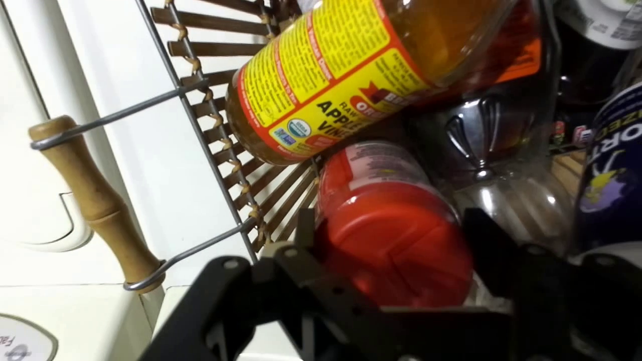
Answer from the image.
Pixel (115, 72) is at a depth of 302 mm.
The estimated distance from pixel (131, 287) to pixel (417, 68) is 189 mm.
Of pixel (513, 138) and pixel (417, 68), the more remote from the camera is pixel (513, 138).
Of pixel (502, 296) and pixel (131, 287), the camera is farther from pixel (131, 287).
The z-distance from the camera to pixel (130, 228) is 204 mm.
